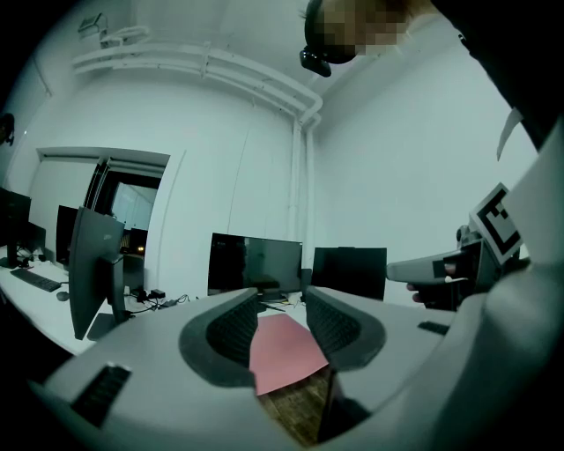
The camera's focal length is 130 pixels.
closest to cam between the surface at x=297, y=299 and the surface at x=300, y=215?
surface at x=297, y=299

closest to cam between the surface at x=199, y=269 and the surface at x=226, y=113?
surface at x=199, y=269

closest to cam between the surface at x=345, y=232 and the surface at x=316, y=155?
surface at x=345, y=232

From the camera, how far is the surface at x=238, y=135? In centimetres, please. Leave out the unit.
109.1

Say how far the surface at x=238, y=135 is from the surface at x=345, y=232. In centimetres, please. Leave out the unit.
138.3

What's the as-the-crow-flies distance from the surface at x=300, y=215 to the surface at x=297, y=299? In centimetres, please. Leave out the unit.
76.4

